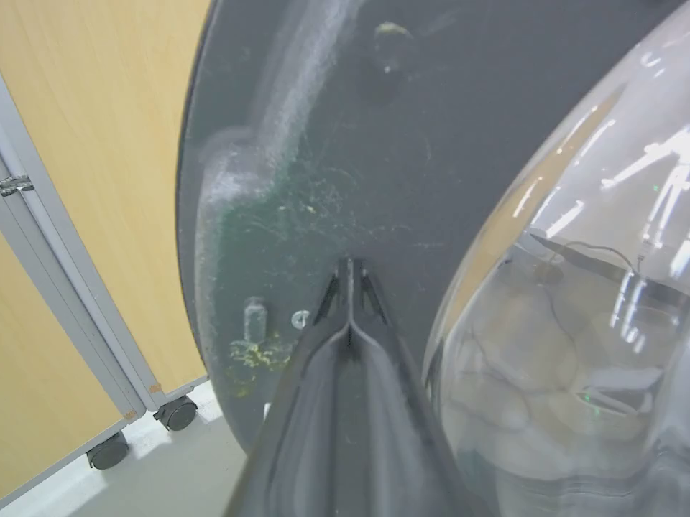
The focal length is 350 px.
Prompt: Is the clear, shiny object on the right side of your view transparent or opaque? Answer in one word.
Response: Transparent

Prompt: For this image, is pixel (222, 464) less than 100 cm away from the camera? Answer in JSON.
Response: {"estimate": true}

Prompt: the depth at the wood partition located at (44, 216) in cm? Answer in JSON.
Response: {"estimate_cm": 48.3}

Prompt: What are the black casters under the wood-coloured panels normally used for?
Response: They let the panels be rolled across the floor.

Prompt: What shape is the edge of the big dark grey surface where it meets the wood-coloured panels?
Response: It is curved, like part of a large circle.

